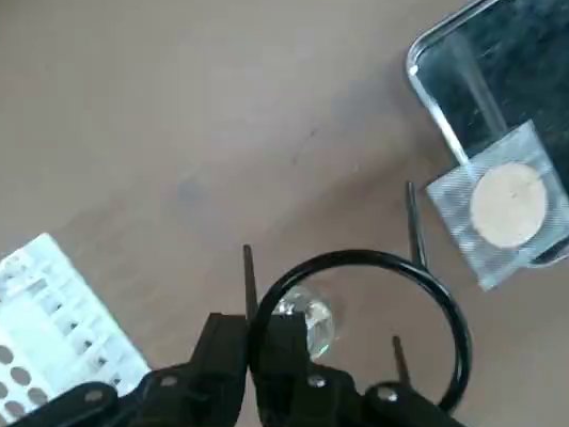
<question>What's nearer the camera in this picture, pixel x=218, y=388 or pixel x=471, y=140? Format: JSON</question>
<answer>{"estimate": "pixel x=218, y=388"}</answer>
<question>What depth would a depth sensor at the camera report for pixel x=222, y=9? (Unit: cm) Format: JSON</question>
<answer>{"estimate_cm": 39.9}</answer>
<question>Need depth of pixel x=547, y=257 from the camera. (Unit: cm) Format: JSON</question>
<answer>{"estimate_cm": 42.1}</answer>
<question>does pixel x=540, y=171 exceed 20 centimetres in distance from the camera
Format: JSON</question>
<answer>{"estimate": true}</answer>
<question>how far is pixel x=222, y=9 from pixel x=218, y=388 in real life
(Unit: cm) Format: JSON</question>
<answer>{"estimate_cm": 38.4}</answer>
